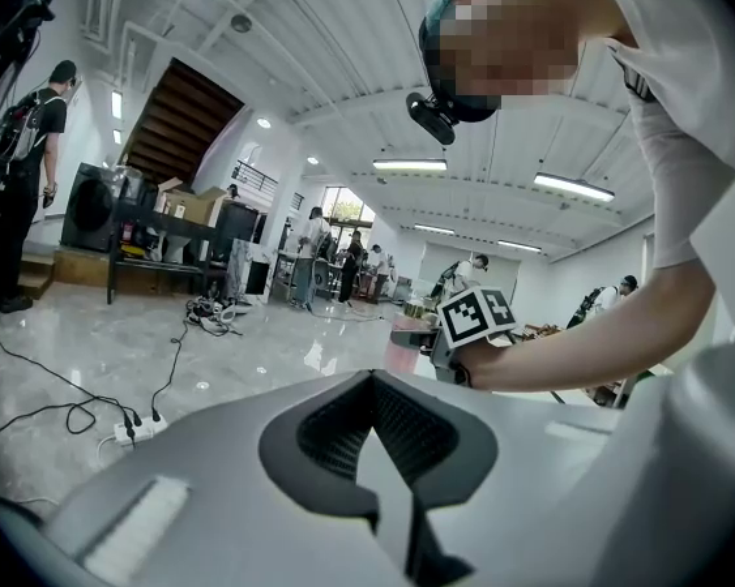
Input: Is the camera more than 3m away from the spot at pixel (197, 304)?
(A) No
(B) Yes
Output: (A)
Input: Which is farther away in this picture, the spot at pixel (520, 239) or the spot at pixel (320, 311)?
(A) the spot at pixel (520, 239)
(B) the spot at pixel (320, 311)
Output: (A)
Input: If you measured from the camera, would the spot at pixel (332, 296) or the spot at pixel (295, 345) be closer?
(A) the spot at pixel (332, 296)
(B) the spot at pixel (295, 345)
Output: (B)
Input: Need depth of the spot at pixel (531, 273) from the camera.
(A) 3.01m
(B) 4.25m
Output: (B)
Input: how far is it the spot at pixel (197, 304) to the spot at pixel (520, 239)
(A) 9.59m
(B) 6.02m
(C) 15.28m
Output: (B)
